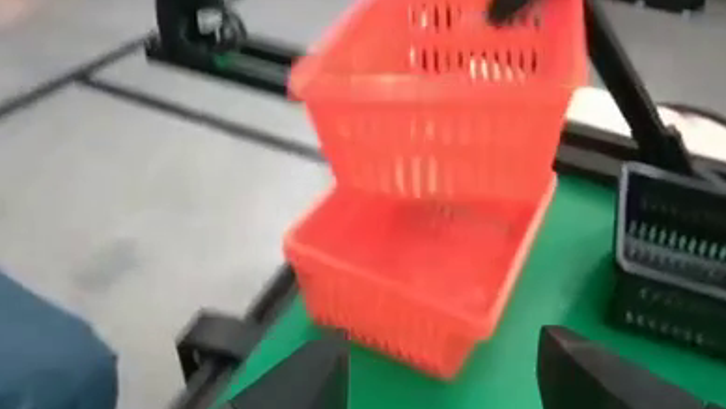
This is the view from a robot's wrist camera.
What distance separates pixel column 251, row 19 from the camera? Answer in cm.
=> 268.0 centimeters.
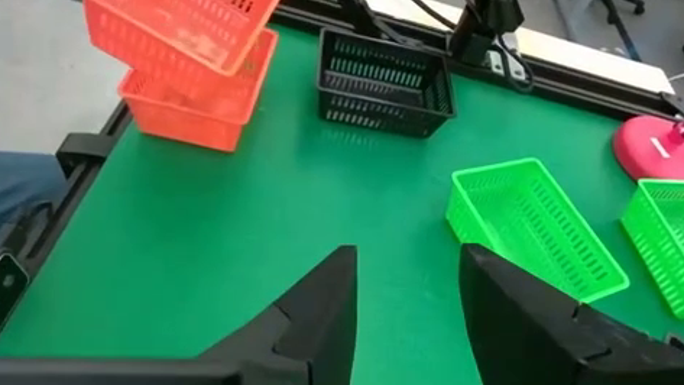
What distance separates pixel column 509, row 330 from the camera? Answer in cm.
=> 7.8 centimeters.
